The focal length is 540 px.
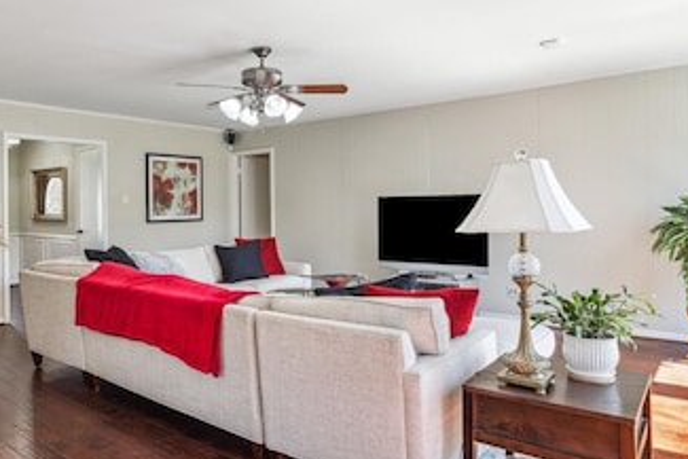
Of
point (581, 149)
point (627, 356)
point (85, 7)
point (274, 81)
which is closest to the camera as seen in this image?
point (85, 7)

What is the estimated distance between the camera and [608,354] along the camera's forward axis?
1949 mm

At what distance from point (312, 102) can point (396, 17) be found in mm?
2497

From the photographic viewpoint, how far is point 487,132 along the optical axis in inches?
225

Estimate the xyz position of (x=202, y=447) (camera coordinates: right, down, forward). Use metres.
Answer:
(-0.75, 1.13, 2.77)

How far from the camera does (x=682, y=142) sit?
4.78m

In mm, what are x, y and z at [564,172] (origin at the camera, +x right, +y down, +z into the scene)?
(2065, -558, 5304)

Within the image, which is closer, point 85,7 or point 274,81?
point 85,7

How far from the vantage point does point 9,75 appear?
4.38 m

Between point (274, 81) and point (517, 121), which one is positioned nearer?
point (274, 81)

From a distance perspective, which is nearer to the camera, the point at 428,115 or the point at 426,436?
the point at 426,436

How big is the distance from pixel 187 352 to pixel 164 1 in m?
1.94

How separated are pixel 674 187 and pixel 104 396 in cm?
482

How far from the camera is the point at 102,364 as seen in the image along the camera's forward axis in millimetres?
3331

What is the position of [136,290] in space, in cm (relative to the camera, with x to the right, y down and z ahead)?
(-121, 35, 302)

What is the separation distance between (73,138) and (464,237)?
4.50 metres

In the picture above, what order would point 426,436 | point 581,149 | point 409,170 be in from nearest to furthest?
point 426,436 → point 581,149 → point 409,170

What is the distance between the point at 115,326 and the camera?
3.13 meters

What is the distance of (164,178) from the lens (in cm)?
689

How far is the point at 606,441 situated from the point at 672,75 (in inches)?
164

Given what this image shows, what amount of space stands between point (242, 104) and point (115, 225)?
340 cm

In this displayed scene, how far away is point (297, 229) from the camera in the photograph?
7.27m

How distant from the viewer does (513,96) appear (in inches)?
219
